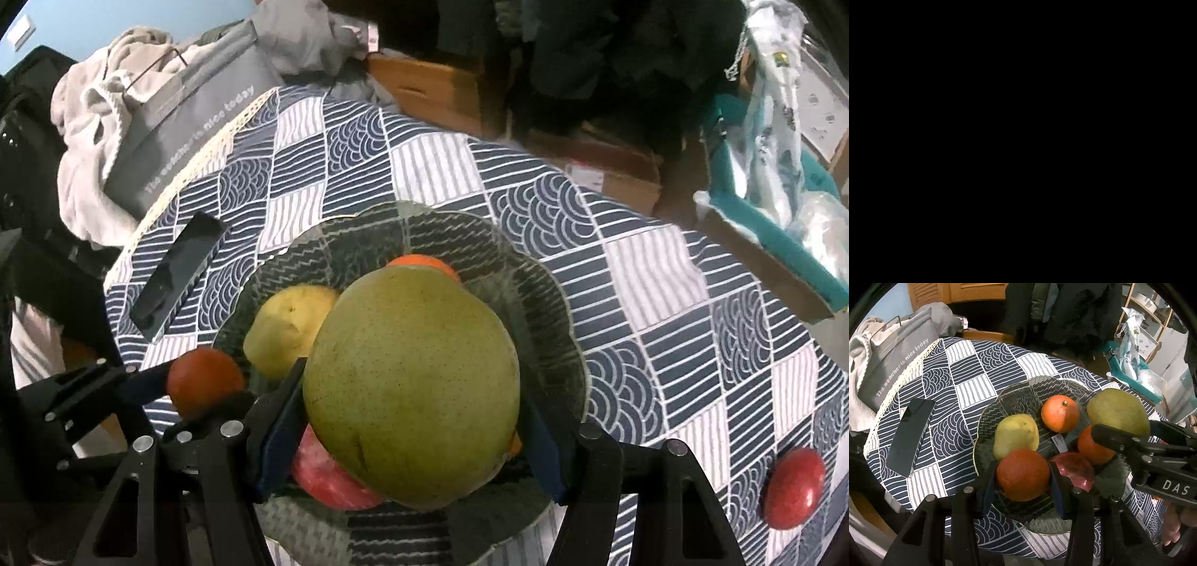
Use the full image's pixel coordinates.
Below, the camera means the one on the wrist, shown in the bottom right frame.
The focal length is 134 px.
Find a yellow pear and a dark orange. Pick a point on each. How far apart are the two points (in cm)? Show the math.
Yellow pear: pixel (1015, 435), depth: about 16.0 cm
Dark orange: pixel (1023, 474), depth: about 9.2 cm
Difference in the image plane: about 2.7 cm
Depth difference = 16.0 - 9.2 = 6.8 cm
Distance = sqrt(difference in the image plane^2 + depth difference^2) = sqrt(2.7^2 + 6.8^2) = 7.3 cm
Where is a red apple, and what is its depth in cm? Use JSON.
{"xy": [1075, 472], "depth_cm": 14.2}
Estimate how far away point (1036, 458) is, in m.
0.102
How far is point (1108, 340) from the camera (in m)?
0.404
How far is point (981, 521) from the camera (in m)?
0.147
